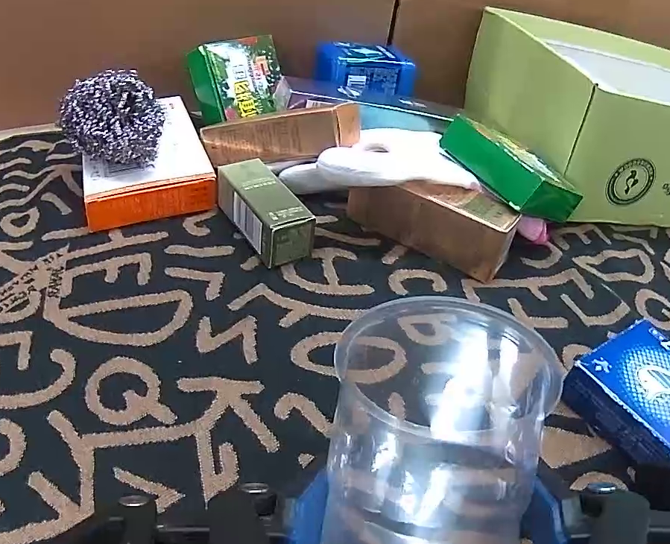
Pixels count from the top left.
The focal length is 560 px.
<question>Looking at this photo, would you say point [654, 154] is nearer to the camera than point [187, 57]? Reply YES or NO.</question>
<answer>YES</answer>
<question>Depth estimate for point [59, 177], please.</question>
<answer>approximately 28.7 centimetres</answer>
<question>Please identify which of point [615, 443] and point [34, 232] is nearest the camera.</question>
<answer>point [615, 443]</answer>
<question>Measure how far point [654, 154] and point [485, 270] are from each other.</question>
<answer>approximately 13.8 centimetres</answer>
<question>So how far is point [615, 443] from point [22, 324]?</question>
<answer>approximately 23.6 centimetres</answer>
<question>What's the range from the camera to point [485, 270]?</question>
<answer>approximately 24.7 centimetres</answer>
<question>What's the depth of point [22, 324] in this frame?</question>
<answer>approximately 20.1 centimetres</answer>
